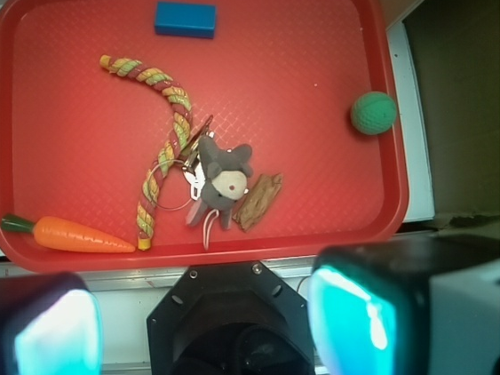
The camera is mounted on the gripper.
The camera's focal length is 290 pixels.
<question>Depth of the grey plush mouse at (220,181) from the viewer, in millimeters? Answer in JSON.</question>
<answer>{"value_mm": 274}</answer>
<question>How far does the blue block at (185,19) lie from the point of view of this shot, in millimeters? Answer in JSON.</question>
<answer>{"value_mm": 301}</answer>
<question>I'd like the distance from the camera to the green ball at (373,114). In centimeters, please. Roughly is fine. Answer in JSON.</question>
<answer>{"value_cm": 28}</answer>
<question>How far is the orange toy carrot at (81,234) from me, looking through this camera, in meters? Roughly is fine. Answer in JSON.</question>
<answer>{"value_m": 0.28}</answer>
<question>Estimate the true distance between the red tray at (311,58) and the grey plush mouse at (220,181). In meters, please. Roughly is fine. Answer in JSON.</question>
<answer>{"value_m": 0.17}</answer>
